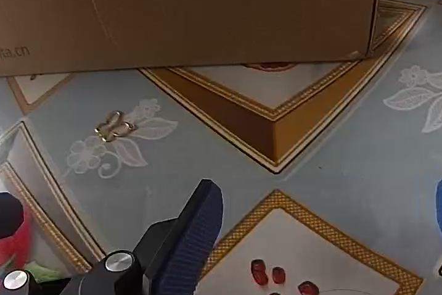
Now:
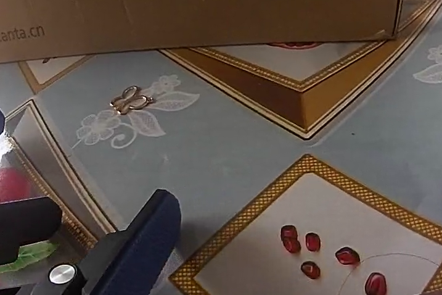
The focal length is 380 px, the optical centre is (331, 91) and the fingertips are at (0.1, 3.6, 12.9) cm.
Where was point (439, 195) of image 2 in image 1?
[395, 232]
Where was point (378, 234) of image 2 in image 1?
[337, 270]
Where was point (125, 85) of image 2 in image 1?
[109, 110]
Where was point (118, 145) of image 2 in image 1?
[105, 175]
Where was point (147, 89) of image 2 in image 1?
[129, 114]
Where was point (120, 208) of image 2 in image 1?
[111, 238]
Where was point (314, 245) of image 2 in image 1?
[279, 278]
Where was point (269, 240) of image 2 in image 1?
[240, 272]
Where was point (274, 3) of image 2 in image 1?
[248, 28]
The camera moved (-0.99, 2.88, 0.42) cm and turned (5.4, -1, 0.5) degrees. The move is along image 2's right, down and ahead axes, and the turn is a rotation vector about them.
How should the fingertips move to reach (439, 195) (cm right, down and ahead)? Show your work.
Match in image 1: (395, 232)
Lens distortion: large, but it mostly cancels out here
Without the rotation = (395, 232) rotated by (-5.4, 1, -0.5) degrees = (406, 274)
Shift in y = 274 - 195 = 79 px
Pixels from centre = 274 - 91 = 183 px
Depth = (focal length * move down - pixels from centre * move ahead) / shift = (380 * 2.88 - 183 * 0.42) / 79 = (1094.4 - 76.86) / 79 = 1017.54 / 79 = 12.9 cm
Right of the camera: about 3.8 cm
Down from the camera: about 3.7 cm
Offset = (right, down, depth) - fingertips = (3.8, 3.7, 12.9) - (0.1, 3.6, 12.9) = (3.7, 0.1, 0.0) cm
Between the fingers? maybe
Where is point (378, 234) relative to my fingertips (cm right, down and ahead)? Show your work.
Match in image 1: (337, 270)
Lens distortion: too large to triangulate
Depth: about 11.2 cm
Right of the camera: about 1.5 cm
Down from the camera: about 4.5 cm
Offset = (right, down, depth) - fingertips = (1.5, 4.5, 11.2) - (0.1, 3.6, 12.9) = (1.4, 0.9, -1.7) cm
Between the fingers? yes
